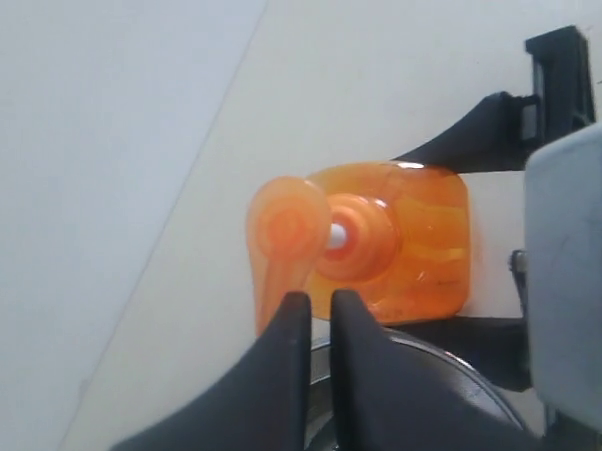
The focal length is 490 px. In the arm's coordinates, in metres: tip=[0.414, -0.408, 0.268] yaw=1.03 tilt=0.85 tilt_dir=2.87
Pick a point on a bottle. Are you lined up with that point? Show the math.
Bottle: pixel (381, 230)
Where the gripper would land if lowered vertically: (428, 422)
Error right in the image ≈ 0.006 m, after correcting for the viewing angle (in raw pixels, the point is left of the landing spot)
Error up in the image ≈ 0.055 m
Image right, in the arm's axes = (cos(yaw), sin(yaw)) = (cos(1.03), sin(1.03)) = (0.515, 0.857)
Image up, in the arm's axes = (-sin(yaw), cos(yaw)) = (-0.857, 0.515)
Move = error right × image right + error up × image up = 0.006 × (0.515, 0.857) + 0.055 × (-0.857, 0.515) = (-0.044, 0.033) m
Target = tip + move = (0.414, -0.408) + (-0.044, 0.033) = (0.370, -0.375) m
Length of the move = √((-0.044)² + 0.033²) = 0.055 m
Lined up (within 0.02 m)? 0.055 ≥ 0.02, so no
